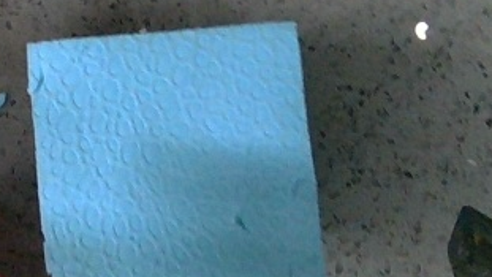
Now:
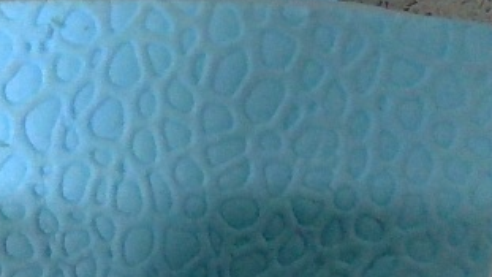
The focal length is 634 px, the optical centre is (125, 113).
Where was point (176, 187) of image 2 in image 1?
moved
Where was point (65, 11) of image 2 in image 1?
moved
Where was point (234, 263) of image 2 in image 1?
moved
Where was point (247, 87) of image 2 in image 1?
moved
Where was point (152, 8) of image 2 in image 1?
moved
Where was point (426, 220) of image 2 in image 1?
moved
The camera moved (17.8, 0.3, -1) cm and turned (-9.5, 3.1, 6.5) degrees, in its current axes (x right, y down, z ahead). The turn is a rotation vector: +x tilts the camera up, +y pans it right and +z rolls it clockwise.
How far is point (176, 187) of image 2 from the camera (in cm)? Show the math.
In image 1: it moved, so can't triangulate
Estimated depth: about 6.3 cm
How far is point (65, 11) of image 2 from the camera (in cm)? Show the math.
In image 1: it moved, so can't triangulate
Estimated depth: about 6.1 cm
